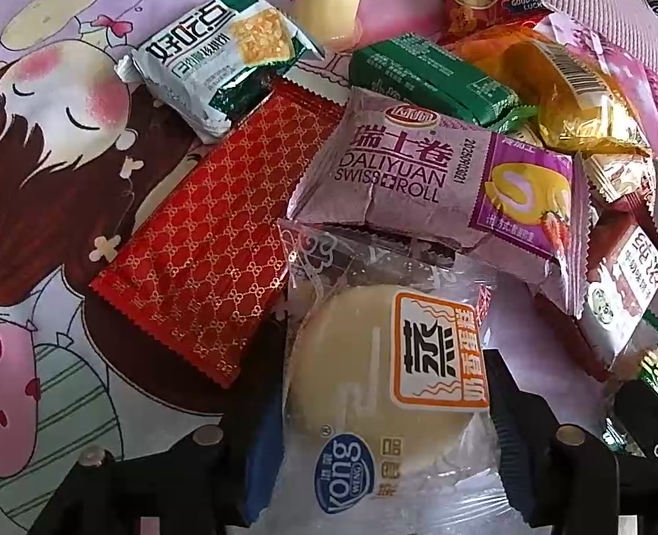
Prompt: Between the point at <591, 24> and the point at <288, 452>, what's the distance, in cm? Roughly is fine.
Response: 45 cm

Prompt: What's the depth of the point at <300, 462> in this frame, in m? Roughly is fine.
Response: 0.09 m

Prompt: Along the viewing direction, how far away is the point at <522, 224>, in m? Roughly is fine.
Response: 0.11 m

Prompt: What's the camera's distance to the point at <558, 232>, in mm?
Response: 115 mm

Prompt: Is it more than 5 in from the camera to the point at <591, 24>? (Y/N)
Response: Y

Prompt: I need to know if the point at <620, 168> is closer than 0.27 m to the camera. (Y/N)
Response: Y

